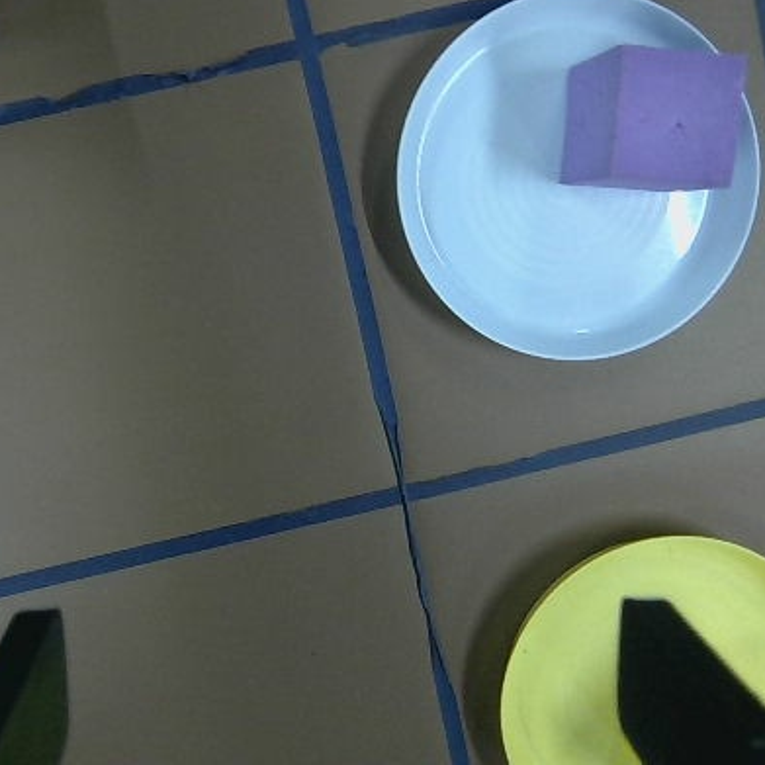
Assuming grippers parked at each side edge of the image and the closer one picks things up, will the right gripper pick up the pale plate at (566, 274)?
yes

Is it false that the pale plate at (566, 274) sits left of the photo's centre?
yes

